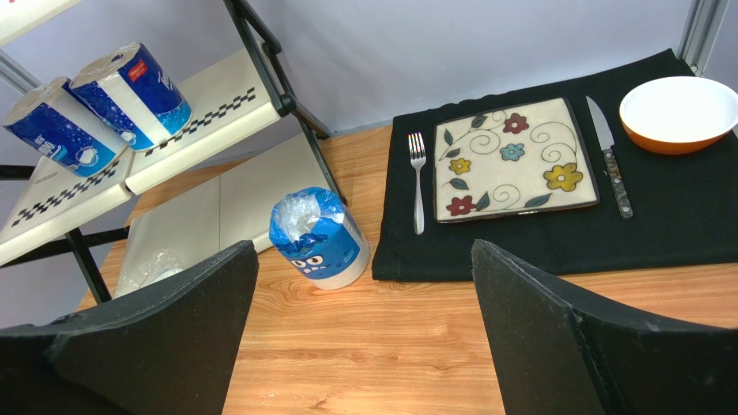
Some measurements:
Operator: How far left/right must the TCP travel to sit in line with the black placemat @ column 680, row 232?
Robot: 35.5 centimeters to the right
Operator: How much further along its pointing direction must the tool tip go to reach the level of the black placemat @ column 680, row 232?
Robot: 15.9 centimeters
